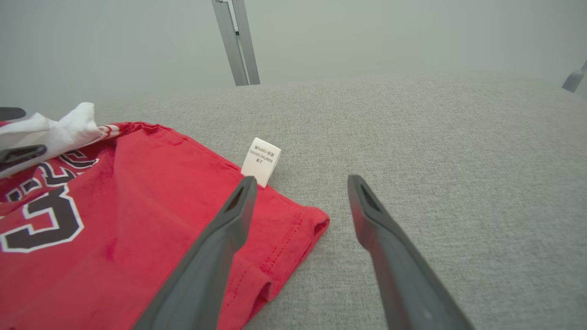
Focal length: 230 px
> Guess how far the grey metal post seen at x=233, y=42 is from the lens. [m]
0.619 m
> How much farther away does the point at x=486, y=99 sit than the point at x=439, y=130? [m]
0.044 m
> quick q: the point at x=467, y=151 farther from cam than the point at x=335, y=101?
no
> Is the gap between the camera and the point at x=450, y=117 smaller than 0.49 m?
yes
> Which is nearer in depth, the point at x=142, y=275 or the point at x=522, y=143?
the point at x=142, y=275
